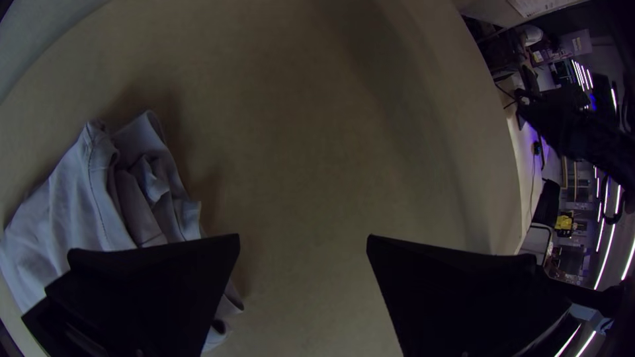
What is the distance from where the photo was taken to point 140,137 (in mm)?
145

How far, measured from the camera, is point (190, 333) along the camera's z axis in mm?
61

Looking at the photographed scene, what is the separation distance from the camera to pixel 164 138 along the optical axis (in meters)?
0.16

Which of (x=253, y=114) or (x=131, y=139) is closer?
(x=131, y=139)

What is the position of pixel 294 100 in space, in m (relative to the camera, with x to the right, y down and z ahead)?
(-0.008, -0.077, 0.208)

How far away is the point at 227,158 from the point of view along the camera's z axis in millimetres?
188

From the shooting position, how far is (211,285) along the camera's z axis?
0.08 m

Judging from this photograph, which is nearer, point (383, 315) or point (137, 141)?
point (137, 141)

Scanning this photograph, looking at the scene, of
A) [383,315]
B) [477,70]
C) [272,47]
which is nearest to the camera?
[272,47]

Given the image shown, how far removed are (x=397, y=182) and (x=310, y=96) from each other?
0.441ft

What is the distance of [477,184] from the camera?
31.0 cm

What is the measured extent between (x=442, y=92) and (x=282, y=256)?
0.32 metres

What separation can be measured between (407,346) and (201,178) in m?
0.18

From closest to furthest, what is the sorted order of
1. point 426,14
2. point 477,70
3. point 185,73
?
point 185,73 → point 426,14 → point 477,70

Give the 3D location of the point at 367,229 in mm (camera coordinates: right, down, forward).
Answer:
(68, 51, 231)

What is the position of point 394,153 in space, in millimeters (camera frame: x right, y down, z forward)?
(104, -31, 244)

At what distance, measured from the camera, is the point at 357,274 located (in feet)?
0.75

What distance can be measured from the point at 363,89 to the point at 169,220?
0.753 feet

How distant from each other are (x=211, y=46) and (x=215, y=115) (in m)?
0.07

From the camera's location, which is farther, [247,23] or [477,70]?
[477,70]

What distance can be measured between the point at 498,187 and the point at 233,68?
0.51m

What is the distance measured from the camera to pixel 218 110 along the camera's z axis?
0.18 meters

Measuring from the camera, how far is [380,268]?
0.302 feet
